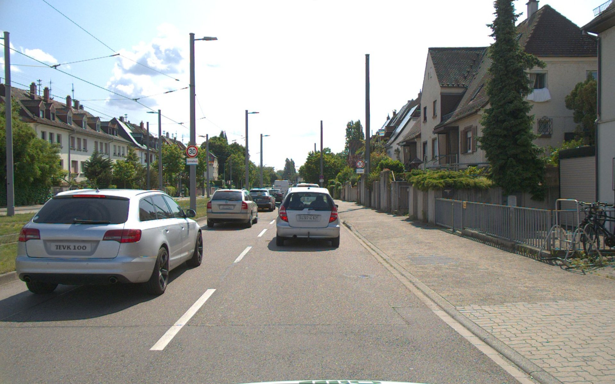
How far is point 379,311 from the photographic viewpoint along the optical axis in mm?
6599

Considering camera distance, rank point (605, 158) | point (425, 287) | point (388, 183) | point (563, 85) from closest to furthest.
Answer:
1. point (425, 287)
2. point (605, 158)
3. point (563, 85)
4. point (388, 183)

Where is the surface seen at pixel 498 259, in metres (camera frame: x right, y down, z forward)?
(3.90, 1.41, 10.83)

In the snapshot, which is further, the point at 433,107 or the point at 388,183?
the point at 433,107

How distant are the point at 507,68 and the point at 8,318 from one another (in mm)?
18015

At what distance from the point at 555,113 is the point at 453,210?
1354 centimetres

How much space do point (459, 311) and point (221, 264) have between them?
17.7 ft

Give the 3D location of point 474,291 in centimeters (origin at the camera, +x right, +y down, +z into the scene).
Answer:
(243, 146, 774)

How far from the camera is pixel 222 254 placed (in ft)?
39.9

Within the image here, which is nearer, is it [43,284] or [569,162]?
[43,284]

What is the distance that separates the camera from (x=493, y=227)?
14.0m

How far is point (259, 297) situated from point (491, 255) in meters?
6.28

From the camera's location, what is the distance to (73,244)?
6.35 meters

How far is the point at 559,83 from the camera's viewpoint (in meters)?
27.5

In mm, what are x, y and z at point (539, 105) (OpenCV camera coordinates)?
(12083, -4232, 27485)

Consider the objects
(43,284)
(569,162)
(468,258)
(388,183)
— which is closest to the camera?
(43,284)

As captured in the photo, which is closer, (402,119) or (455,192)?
(455,192)

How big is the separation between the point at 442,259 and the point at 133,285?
22.8 ft

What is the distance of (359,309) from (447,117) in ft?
98.5

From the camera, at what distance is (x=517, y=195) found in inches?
788

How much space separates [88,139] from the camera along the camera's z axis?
70952 mm

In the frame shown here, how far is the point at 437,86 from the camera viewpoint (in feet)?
121

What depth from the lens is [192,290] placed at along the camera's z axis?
25.9 ft
